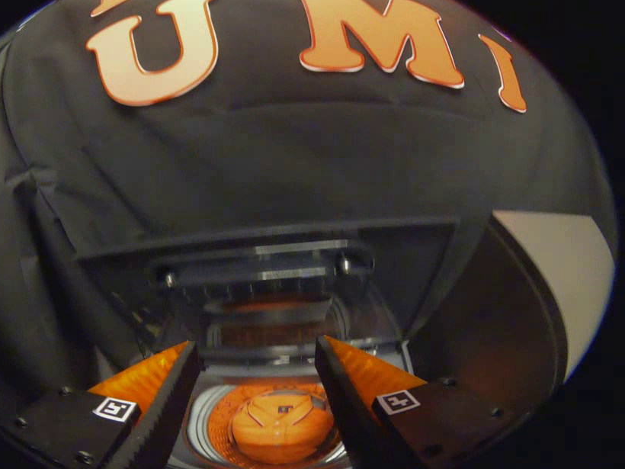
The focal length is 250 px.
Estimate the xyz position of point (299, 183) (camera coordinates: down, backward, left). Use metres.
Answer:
(-0.121, -0.499, 0.025)

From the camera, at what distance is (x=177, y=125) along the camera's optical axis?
38.7 centimetres

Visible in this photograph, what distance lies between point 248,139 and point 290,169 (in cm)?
10.9

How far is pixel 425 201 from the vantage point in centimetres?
54.9

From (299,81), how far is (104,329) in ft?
3.302

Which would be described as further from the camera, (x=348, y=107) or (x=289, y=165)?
(x=289, y=165)

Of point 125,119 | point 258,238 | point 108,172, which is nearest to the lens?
point 258,238

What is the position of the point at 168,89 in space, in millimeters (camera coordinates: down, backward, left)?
(-329, -329, 250)

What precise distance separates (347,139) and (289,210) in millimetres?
216

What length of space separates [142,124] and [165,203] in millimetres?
226

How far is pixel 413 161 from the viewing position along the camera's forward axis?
1.588 feet

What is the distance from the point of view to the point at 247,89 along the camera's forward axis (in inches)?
14.24

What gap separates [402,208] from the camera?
555 mm

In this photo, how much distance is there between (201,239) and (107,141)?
0.469 metres

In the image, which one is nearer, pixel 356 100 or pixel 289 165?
pixel 356 100

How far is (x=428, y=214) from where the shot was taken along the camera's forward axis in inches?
22.49

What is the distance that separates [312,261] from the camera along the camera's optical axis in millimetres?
212

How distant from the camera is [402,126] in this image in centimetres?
43.3

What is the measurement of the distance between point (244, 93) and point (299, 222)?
13.28 inches

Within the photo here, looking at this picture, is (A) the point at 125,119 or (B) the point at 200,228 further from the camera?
(B) the point at 200,228

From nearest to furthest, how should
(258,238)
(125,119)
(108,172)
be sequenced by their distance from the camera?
1. (258,238)
2. (125,119)
3. (108,172)

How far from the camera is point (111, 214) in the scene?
0.491 metres

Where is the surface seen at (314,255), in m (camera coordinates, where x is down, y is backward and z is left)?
(0.021, -0.212, -0.002)
